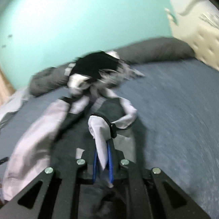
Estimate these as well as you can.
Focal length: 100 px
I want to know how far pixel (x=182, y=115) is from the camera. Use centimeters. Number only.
28.3
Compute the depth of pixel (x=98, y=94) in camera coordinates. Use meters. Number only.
0.491
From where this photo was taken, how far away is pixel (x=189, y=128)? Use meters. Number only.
0.237
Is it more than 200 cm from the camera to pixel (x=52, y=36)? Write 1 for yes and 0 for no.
0
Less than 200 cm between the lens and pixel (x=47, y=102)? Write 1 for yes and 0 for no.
1
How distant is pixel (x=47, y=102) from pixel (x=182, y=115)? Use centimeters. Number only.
86.3
